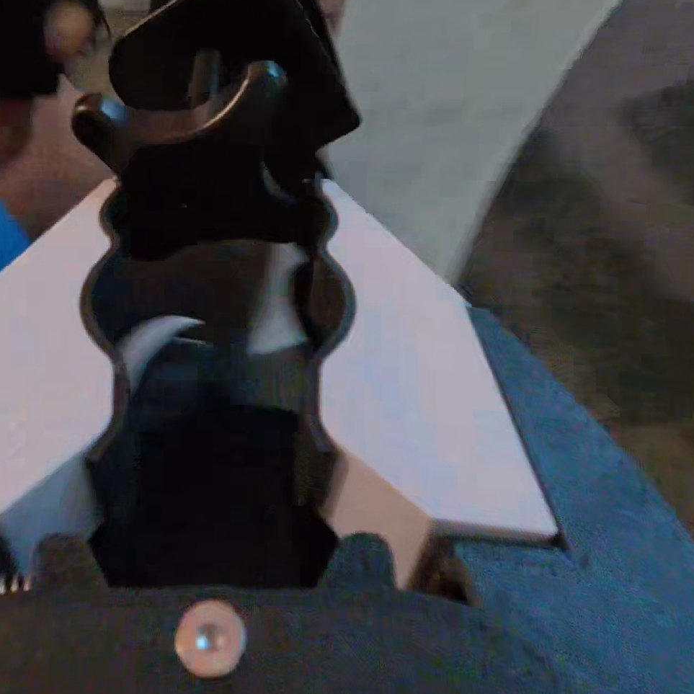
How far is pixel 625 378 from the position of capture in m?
0.82

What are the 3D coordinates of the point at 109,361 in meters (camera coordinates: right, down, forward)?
(-0.034, 0.002, 0.078)

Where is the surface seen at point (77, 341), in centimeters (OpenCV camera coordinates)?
(-3.9, -0.1, 7.9)

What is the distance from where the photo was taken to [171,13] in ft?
0.46

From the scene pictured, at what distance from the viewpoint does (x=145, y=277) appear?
958 mm

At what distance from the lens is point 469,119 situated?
1.850 ft

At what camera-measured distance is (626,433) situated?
79.4 cm

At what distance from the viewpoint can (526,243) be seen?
0.93 meters

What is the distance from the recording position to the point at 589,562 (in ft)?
0.23

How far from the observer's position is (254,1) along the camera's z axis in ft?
0.46

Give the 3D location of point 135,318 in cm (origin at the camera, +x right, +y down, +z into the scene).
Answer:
(-35.4, -5.3, 91.6)

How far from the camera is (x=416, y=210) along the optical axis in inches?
24.63
